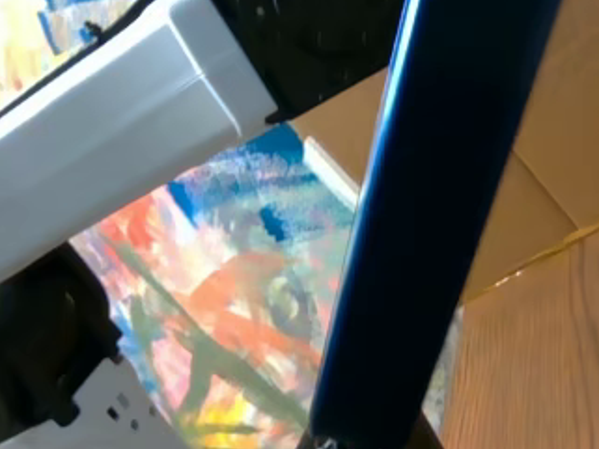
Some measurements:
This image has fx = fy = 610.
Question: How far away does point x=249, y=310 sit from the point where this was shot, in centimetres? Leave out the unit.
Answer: 105.8

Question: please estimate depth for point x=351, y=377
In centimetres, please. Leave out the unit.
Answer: 6.5

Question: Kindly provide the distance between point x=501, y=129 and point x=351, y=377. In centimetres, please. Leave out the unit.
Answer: 3.1

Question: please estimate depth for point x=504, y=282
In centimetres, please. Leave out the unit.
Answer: 82.6

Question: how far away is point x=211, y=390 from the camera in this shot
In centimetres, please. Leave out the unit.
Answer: 119.7

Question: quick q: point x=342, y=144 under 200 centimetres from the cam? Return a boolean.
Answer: True

